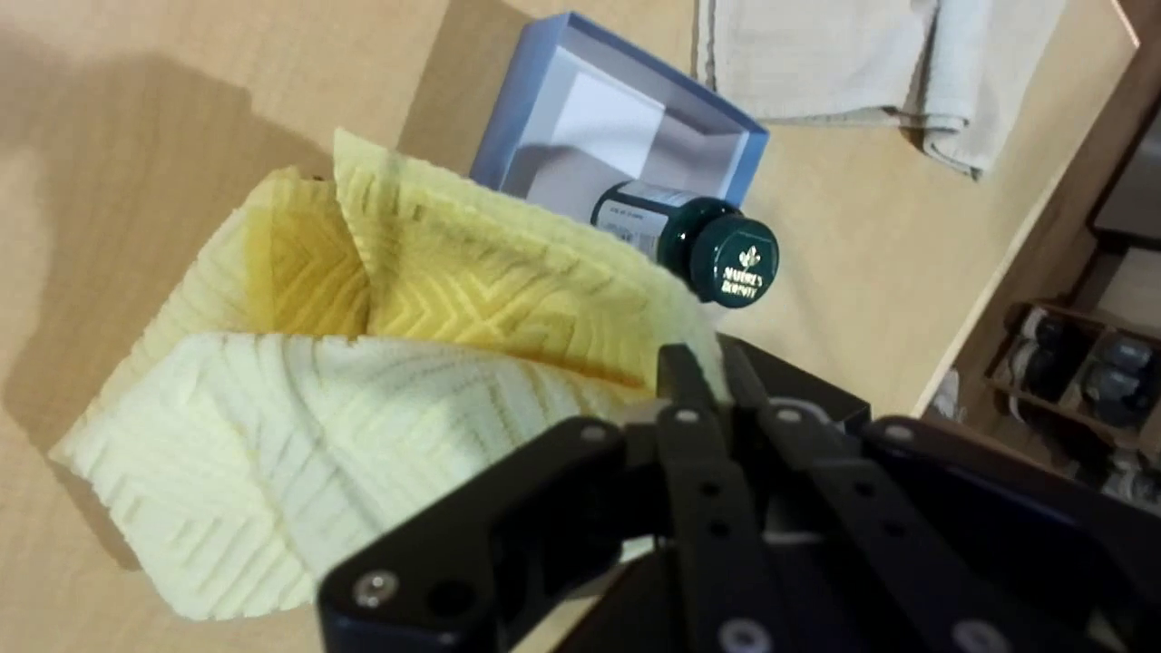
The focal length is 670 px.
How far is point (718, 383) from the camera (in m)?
0.158
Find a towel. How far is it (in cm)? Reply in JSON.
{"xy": [921, 64], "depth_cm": 42.3}
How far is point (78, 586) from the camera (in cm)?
31.6
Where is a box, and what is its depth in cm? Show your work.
Position in the image: (606, 119)
Opposite edges: (501, 89), (750, 182)
Apparent span = sqrt((750 - 501)^2 + (182 - 89)^2) = 266 px
Real span: about 13.4 cm
Depth = focal length * real span / apparent span = 670 * 13.4 / 266 = 33.8 cm
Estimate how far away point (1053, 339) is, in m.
1.837
